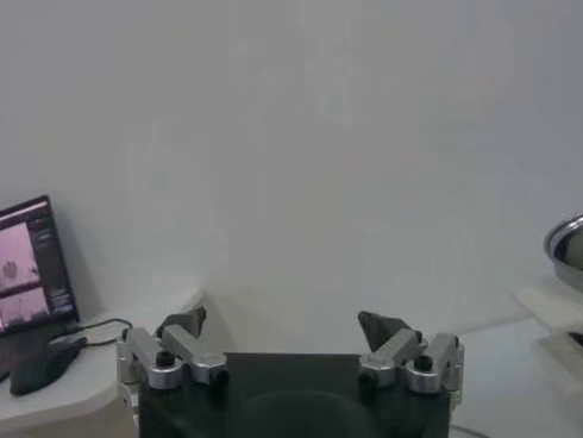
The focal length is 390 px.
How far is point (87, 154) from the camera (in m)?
0.744
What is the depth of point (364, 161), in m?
0.662
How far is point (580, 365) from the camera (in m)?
0.333
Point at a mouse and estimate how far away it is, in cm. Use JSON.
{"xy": [43, 367], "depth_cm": 49.7}
